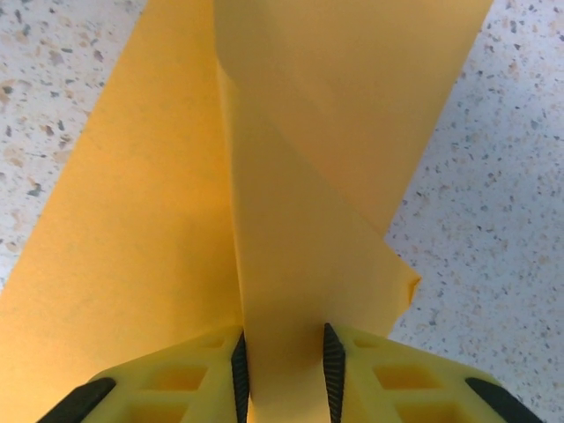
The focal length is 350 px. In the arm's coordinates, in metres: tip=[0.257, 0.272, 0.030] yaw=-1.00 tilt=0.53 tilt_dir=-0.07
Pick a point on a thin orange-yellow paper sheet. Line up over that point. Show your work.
Thin orange-yellow paper sheet: pixel (126, 272)
Where the gripper would land: (279, 332)
Gap right in the picture ≈ -0.042 m
Gap up in the picture ≈ 0.018 m
Picture right, in the arm's axes = (cos(yaw), sin(yaw)) = (cos(-1.00), sin(-1.00)) = (0.540, -0.841)
Picture up, in the arm's axes = (-sin(yaw), cos(yaw)) = (0.841, 0.540)
Move = gap right × picture right + gap up × picture up = -0.042 × (0.540, -0.841) + 0.018 × (0.841, 0.540) = (-0.008, 0.045) m
Goal = tip + move = (0.257, 0.272) + (-0.008, 0.045) = (0.249, 0.317) m
Distance to move = √((-0.008)² + 0.045²) = 0.046 m
Already lined up (within 0.02 m)? 0.046 ≥ 0.02, so no
